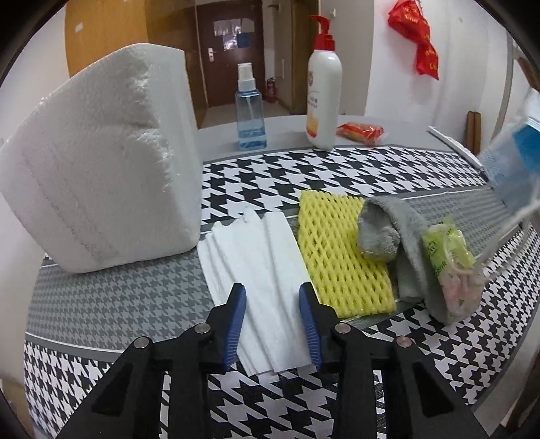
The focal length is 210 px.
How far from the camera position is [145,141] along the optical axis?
0.297 ft

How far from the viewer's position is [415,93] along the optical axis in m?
0.96

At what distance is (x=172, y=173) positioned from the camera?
117 mm

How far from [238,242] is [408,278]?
137 millimetres

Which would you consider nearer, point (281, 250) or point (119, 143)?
point (119, 143)

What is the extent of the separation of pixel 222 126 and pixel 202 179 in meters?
0.19

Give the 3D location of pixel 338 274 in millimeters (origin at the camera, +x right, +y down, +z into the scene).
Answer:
(45, 27, 133)

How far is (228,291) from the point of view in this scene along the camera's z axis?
0.465 feet

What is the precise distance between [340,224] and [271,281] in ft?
0.23

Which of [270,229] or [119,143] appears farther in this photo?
[270,229]

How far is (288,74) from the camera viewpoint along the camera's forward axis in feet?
7.15

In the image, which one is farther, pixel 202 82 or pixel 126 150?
pixel 202 82

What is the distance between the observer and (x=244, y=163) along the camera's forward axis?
0.846ft

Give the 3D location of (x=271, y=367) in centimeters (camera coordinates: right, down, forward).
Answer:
(0.0, 8.1, 10.9)

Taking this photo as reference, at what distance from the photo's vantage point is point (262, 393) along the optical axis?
0.10 m

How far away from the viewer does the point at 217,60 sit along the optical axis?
2410 mm

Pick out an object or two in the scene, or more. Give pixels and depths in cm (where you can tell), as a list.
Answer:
- small green-printed plastic packet (448, 260): 10.9 cm
- blue spray bottle (248, 111): 24.2 cm
- white pump bottle (323, 91): 21.1 cm
- yellow foam fruit net (338, 250)
- white foam block (101, 162): 8.7 cm
- grey sock (392, 236): 12.3 cm

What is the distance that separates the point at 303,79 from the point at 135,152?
2.81 m
